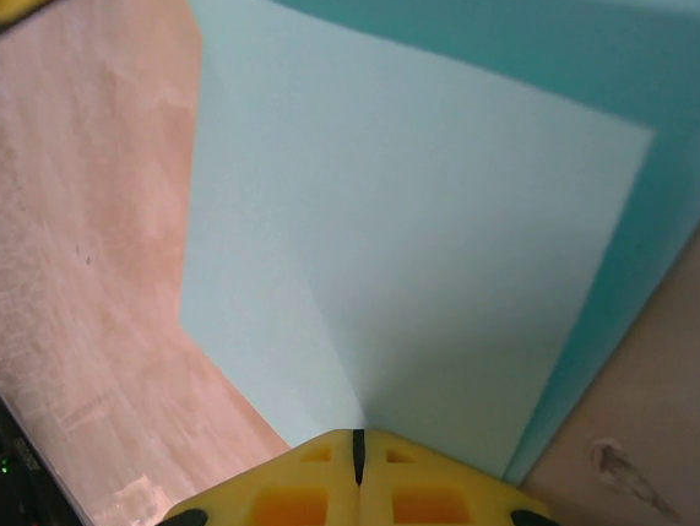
* **point [125, 33] distance from viewpoint:** 123 mm
* **the sheet seen at [421, 244] distance from viewpoint:** 75 mm
* **point [547, 521] distance from viewpoint:** 59 mm
* **point [407, 17] distance from viewpoint:** 68 mm
* **point [384, 200] distance from viewpoint:** 78 mm
* **point [66, 400] distance from viewpoint:** 252 mm
* **point [254, 421] camera depth:** 123 mm
* **point [125, 33] distance from the sheet seen at [421, 244]:** 100 mm
